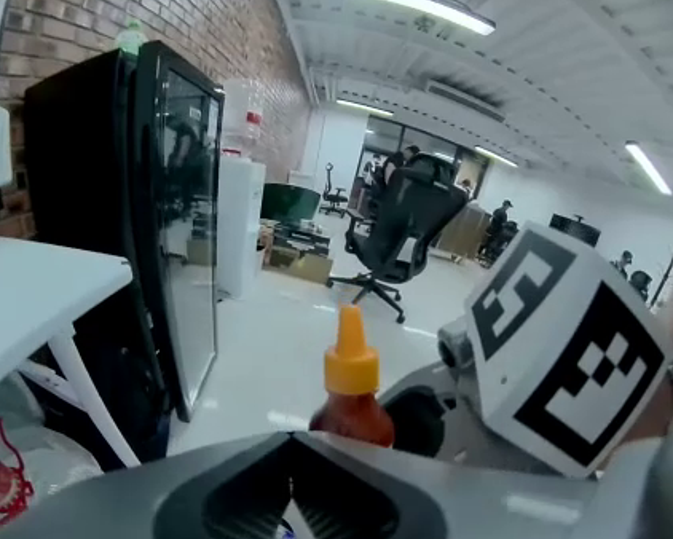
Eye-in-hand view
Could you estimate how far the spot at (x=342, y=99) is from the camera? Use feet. 16.2 feet or so.
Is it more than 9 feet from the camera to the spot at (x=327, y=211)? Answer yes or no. Yes
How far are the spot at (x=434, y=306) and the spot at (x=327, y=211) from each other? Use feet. Looks like 12.1 feet.
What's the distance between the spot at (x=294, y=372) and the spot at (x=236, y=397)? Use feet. That's roughly 1.0 feet.
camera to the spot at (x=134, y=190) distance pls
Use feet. It's about 1.2 feet away.
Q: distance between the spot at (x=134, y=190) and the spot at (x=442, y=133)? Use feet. Close to 21.4 feet.
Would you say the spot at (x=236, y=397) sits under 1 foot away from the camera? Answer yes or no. No
